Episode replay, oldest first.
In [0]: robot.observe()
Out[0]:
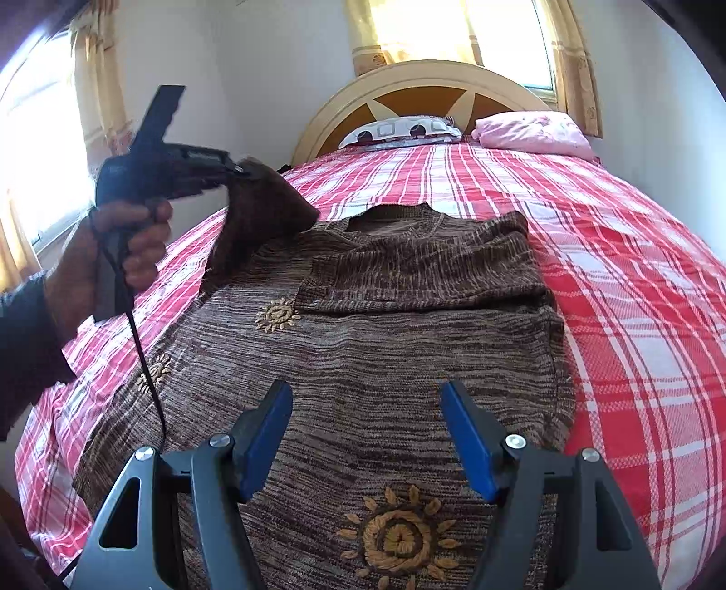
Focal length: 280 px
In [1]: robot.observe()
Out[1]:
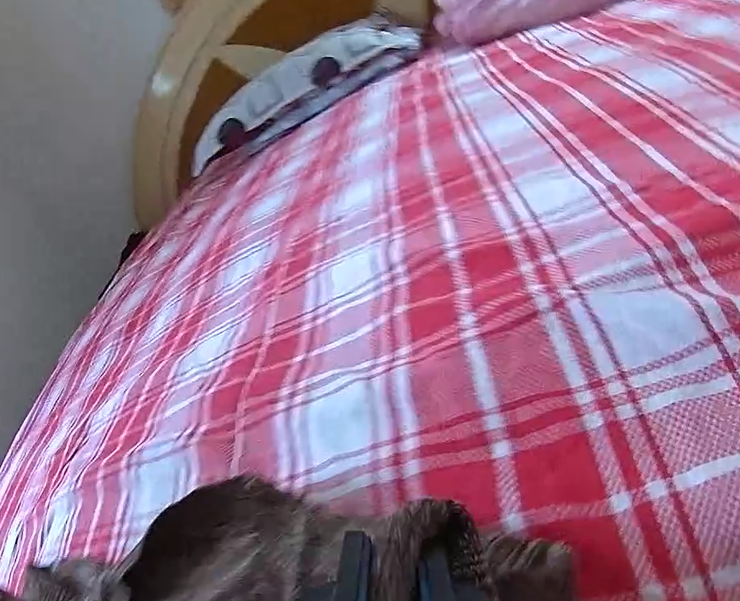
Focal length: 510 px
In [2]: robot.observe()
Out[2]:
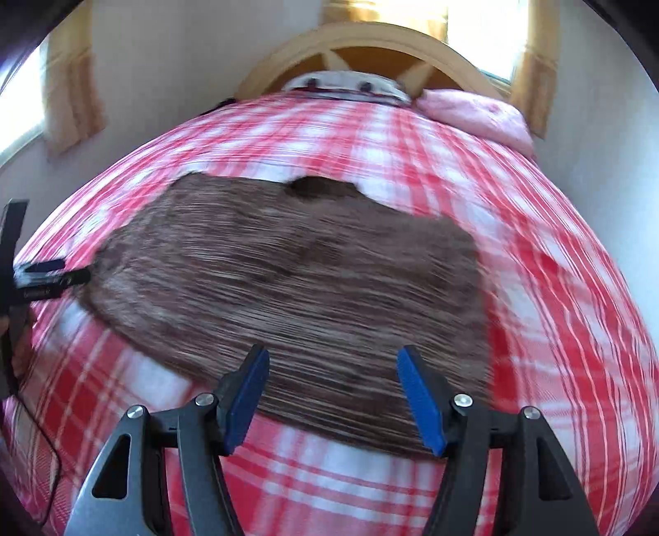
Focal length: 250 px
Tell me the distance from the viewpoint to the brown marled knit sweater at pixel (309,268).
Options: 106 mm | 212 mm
212 mm
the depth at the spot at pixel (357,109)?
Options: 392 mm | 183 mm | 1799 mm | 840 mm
840 mm
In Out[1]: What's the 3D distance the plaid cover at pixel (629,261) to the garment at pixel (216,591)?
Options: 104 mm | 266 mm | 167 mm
266 mm
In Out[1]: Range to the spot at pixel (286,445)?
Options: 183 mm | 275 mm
275 mm
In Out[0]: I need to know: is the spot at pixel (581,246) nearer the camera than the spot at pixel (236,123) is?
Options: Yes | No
Yes
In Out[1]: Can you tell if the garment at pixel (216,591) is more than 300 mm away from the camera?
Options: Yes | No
No
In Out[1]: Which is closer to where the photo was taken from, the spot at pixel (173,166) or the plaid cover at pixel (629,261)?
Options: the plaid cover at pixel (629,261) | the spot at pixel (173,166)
the plaid cover at pixel (629,261)
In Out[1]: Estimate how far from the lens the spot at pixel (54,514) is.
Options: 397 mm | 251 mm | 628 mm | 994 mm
397 mm
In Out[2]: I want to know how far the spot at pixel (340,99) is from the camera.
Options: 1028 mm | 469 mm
1028 mm
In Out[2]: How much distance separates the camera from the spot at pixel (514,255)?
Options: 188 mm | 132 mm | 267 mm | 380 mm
267 mm
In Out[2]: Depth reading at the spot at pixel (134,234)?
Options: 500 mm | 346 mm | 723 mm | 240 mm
240 mm
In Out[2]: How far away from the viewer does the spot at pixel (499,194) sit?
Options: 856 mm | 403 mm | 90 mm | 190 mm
403 mm
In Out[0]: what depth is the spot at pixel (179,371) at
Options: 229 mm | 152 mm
229 mm
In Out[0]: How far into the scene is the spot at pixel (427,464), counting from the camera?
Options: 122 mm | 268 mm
122 mm
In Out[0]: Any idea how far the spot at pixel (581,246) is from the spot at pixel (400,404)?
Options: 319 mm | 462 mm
319 mm
